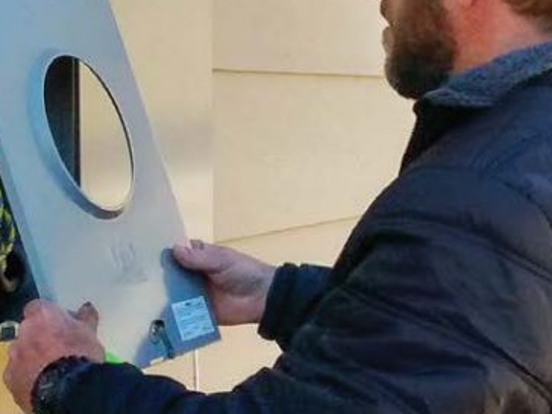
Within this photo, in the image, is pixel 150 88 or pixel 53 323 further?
pixel 150 88

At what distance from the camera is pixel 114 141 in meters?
1.97

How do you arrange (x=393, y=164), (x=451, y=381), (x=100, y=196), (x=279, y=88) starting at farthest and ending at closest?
1. (x=393, y=164)
2. (x=279, y=88)
3. (x=100, y=196)
4. (x=451, y=381)

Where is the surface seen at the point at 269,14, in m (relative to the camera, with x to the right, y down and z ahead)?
(-0.01, -0.37, 2.96)

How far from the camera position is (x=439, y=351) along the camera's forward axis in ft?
4.69

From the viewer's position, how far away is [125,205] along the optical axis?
6.14 feet

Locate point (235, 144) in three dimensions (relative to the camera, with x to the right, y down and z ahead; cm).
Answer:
(-7, -11, 281)

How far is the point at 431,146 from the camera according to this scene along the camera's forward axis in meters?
1.66

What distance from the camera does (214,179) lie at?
2.72 m

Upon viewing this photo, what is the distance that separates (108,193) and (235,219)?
89cm

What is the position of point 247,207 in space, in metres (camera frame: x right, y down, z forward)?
(-0.05, 0.00, 2.88)

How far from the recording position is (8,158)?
64.4 inches

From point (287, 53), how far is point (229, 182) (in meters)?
0.39

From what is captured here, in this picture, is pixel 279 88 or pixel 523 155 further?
pixel 279 88

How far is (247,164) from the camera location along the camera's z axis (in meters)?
2.87

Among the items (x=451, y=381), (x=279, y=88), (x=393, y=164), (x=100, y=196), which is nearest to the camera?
(x=451, y=381)

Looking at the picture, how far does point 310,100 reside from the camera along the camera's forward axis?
320cm

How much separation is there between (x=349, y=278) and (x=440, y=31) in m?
0.36

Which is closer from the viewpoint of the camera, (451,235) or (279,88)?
(451,235)

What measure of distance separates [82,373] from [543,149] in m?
0.52

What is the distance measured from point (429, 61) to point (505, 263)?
355mm

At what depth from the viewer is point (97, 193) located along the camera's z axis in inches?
75.6

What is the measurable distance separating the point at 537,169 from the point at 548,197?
1.5 inches
